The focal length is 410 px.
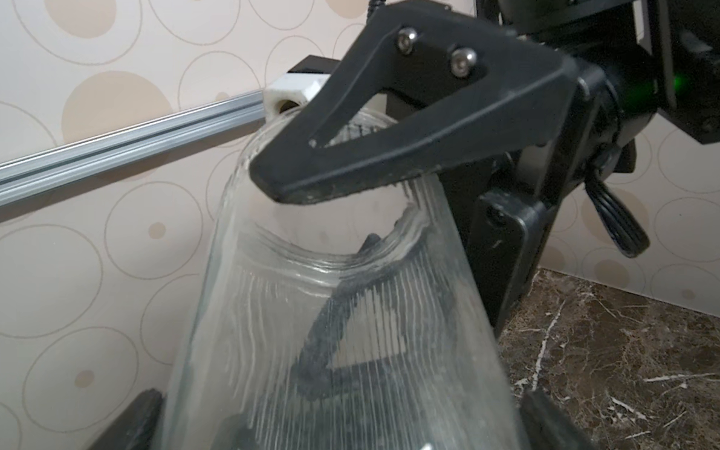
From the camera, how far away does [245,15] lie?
0.462m

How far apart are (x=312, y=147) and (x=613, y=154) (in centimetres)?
14.2

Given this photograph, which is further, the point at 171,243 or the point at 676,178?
the point at 676,178

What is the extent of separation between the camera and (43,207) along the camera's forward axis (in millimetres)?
371

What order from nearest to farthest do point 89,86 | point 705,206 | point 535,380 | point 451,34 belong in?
point 451,34 → point 89,86 → point 535,380 → point 705,206

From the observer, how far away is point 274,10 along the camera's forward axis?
1.594ft

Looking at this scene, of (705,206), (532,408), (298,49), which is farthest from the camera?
(705,206)

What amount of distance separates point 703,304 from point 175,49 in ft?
2.864

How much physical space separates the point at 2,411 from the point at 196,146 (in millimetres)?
299

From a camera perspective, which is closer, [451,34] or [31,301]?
[451,34]

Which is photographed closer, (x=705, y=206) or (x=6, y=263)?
(x=6, y=263)

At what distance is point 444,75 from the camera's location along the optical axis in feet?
0.365

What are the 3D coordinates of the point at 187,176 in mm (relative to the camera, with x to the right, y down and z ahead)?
(-201, -54, 459)

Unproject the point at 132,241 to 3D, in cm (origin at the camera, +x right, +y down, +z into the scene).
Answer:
(-24.8, 1.6, 43.3)

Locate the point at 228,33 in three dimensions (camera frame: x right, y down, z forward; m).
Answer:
(-0.156, -0.212, 0.454)

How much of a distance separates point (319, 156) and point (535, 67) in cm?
5.5

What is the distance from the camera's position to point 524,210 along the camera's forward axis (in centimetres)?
13.9

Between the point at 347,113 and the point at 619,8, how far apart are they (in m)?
0.128

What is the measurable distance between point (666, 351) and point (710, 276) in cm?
18.0

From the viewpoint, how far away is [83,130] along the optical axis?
0.376m

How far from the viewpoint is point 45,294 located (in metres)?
0.389

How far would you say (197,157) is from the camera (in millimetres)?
462

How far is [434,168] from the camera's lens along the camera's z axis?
98 mm
